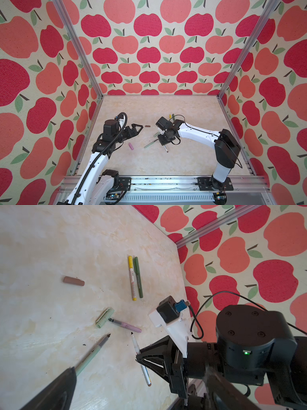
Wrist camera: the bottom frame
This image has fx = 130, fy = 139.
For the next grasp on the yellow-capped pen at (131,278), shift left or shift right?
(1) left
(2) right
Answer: 1
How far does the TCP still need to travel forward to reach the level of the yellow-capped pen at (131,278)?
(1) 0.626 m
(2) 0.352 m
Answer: 2
